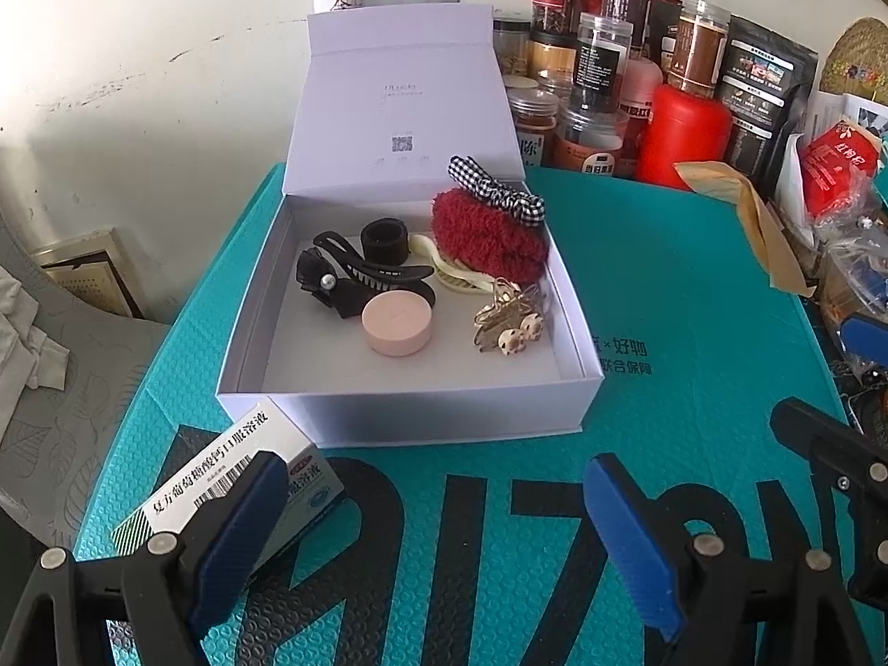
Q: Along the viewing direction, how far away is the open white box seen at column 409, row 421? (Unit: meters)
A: 0.249
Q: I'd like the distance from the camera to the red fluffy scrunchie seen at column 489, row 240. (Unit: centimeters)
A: 31.1
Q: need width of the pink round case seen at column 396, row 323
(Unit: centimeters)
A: 5.1
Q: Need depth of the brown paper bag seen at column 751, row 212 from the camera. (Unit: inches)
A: 13.3
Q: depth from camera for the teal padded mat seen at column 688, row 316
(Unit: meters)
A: 0.344
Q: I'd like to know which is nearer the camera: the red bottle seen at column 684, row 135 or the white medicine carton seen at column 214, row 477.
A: white medicine carton
